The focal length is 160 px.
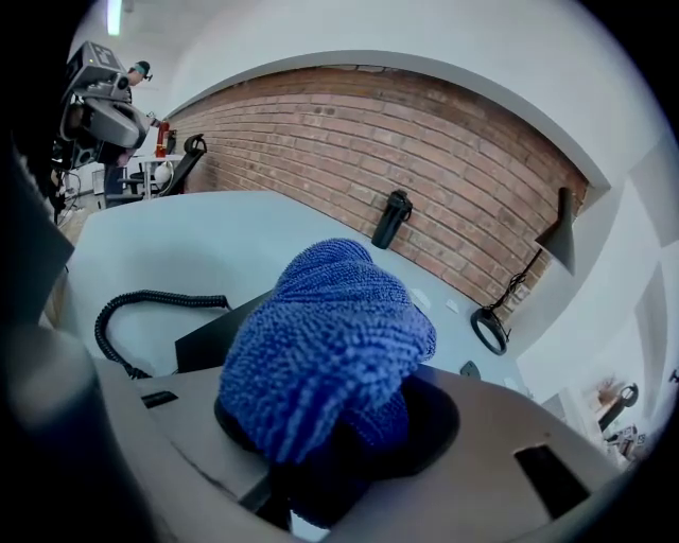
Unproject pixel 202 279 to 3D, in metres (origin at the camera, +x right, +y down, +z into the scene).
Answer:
(-0.208, 0.013, 0.198)

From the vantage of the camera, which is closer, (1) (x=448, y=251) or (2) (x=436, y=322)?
(2) (x=436, y=322)

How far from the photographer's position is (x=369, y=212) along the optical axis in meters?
0.611

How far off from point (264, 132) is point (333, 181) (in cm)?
56.6

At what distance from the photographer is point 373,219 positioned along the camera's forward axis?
2.009 ft

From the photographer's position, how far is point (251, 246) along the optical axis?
312mm

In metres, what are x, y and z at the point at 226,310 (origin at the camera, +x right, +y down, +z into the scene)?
(-0.141, 0.049, 0.172)

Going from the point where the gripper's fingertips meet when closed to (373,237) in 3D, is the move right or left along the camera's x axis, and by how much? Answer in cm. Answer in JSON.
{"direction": "right", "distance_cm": 13.1}

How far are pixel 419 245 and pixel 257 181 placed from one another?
3.071 ft

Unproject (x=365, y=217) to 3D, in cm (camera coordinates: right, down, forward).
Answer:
(10.1, -21.5, 62.6)

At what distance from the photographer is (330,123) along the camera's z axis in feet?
1.768

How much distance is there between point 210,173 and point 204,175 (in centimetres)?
16.1

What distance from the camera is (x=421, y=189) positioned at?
495mm

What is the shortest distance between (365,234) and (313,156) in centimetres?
42.9

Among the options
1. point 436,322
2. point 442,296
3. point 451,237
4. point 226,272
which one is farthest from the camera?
point 451,237

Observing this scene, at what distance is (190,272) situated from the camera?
197 mm

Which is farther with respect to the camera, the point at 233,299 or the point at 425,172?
the point at 425,172

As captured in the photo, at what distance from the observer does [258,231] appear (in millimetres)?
369

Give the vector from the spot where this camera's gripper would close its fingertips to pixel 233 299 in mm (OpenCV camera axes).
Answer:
(-140, -14, 90)

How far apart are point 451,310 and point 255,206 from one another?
0.712 meters

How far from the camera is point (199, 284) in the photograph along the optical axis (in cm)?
18.9

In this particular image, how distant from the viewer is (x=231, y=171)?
89.3 cm

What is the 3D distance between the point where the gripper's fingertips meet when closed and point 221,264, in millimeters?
245

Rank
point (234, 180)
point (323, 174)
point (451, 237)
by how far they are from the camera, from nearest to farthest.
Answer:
point (451, 237) → point (323, 174) → point (234, 180)

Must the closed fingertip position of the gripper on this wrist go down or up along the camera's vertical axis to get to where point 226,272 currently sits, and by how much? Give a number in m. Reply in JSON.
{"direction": "up", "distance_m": 0.052}

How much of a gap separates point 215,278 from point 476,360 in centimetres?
52.8
